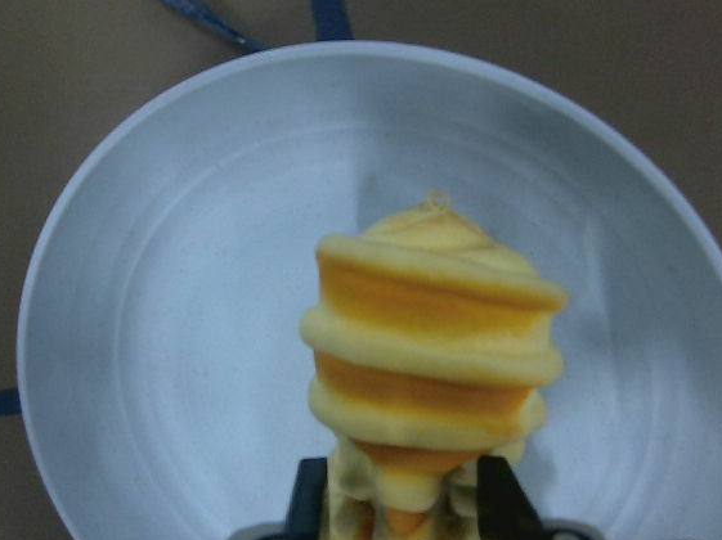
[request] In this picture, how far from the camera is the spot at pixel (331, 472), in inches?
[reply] 5.8in
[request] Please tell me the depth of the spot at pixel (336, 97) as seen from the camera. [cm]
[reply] 15.1cm
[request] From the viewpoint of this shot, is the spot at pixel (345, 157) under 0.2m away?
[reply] yep
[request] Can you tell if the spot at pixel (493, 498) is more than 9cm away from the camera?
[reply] yep
